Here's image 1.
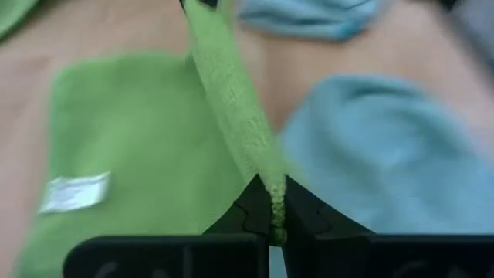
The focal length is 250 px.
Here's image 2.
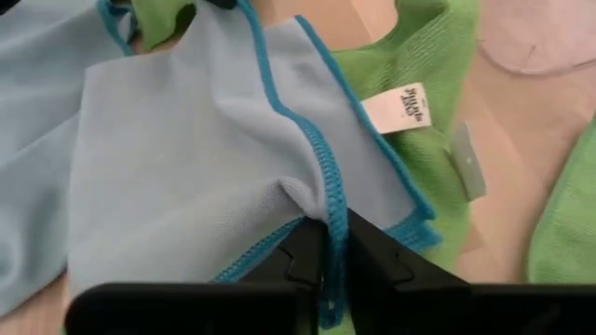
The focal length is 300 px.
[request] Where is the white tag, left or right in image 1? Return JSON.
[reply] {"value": "left"}
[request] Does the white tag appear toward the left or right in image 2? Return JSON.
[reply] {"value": "right"}
